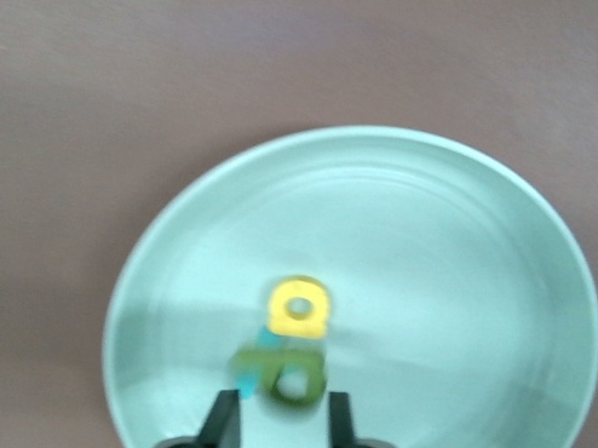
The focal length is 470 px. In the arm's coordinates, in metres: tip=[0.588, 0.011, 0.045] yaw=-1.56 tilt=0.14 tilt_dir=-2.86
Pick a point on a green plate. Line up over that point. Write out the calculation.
Green plate: at (465, 336)
Where the gripper would land: (287, 354)
Error right in the picture ≈ 0.079 m
Error up in the picture ≈ 0.009 m
Picture right, in the arm's axes = (cos(yaw), sin(yaw)) = (cos(-1.56), sin(-1.56)) = (0.011, -1.000)
Picture up, in the arm's axes = (-sin(yaw), cos(yaw)) = (1.000, 0.011)
Move = error right × picture right + error up × picture up = 0.079 × (0.011, -1.000) + 0.009 × (1.000, 0.011) = (0.010, -0.079) m
Target = tip + move = (0.588, 0.011) + (0.010, -0.079) = (0.598, -0.068) m
Distance to move = √(0.010² + (-0.079)²) = 0.080 m
Lined up before the move (within 0.02 m)? 0.080 ≥ 0.02, so no
